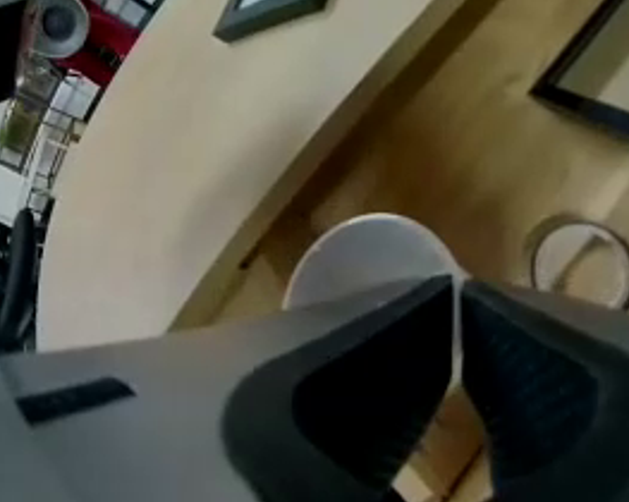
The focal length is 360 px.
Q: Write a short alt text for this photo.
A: A gripper with dark fingers reaches towards a round white object near a pale, wood-toned surface.
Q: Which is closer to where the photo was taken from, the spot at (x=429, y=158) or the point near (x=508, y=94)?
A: The point near (x=508, y=94).
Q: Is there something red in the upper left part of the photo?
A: Yes, there is.
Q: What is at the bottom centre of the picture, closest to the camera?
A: The dark fingers of a gripper
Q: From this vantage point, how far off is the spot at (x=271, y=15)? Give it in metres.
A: 0.199 m.
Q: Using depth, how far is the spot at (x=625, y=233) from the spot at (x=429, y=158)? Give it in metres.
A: 0.137 m.
